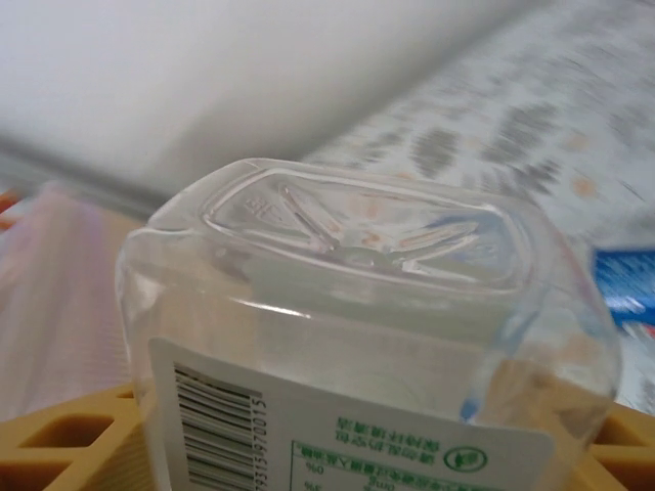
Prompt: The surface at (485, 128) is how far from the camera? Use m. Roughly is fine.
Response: Approximately 0.41 meters.

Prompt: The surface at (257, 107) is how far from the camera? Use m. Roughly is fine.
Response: Approximately 0.60 meters.

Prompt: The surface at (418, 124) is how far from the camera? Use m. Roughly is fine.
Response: Approximately 0.47 meters.

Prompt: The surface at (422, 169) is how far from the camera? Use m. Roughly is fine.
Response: Approximately 0.45 meters.

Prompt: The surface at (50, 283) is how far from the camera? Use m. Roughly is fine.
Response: Approximately 0.30 meters.

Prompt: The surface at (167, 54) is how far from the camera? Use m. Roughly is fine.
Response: Approximately 0.52 meters.

